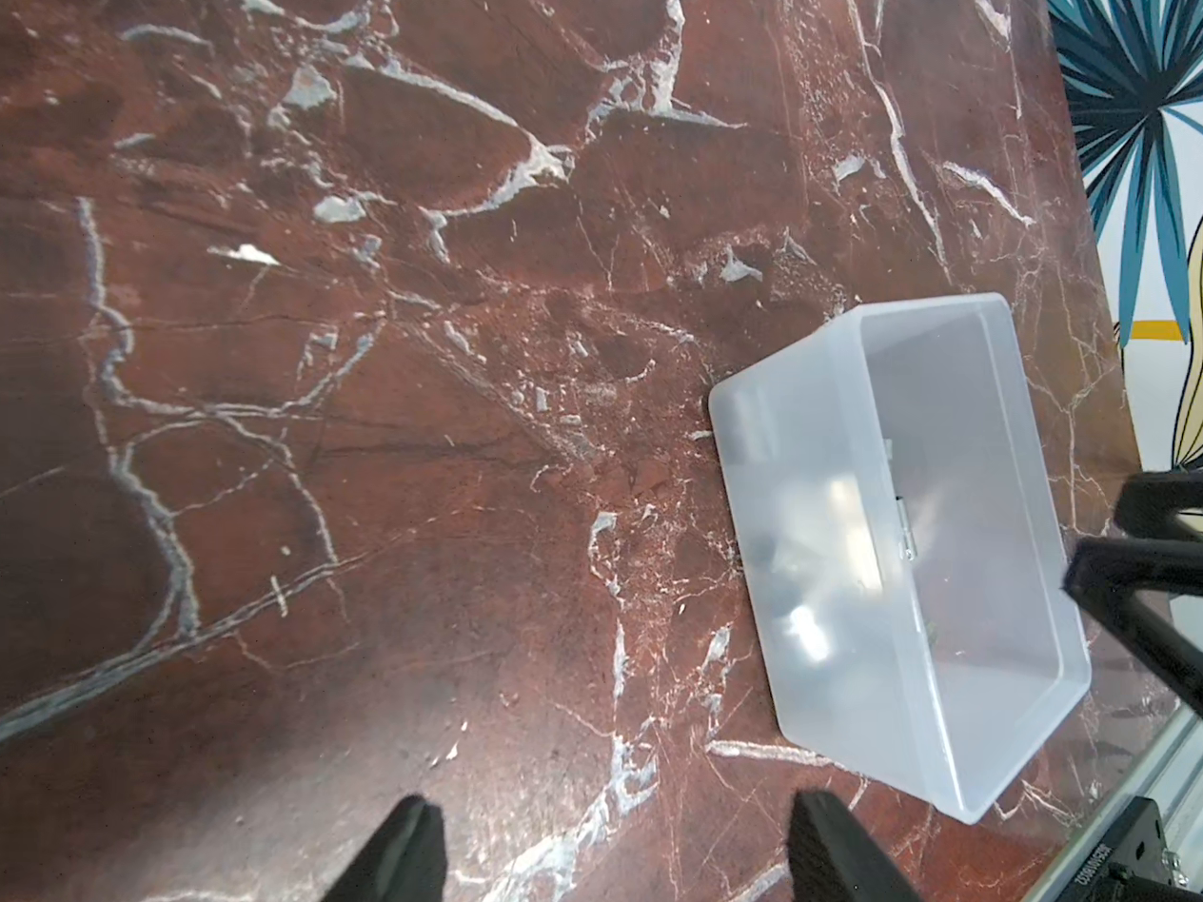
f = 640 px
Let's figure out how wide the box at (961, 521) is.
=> 0.125 m
